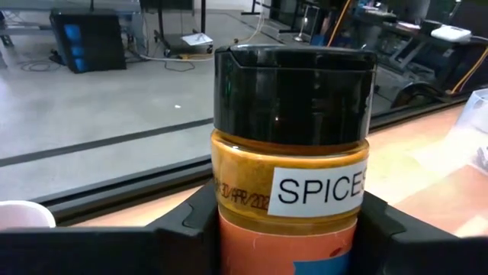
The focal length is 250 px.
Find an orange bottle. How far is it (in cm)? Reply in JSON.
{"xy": [293, 165], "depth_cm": 6.0}
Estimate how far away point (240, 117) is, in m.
0.064
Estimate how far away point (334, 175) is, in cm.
6.1
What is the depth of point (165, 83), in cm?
249.8
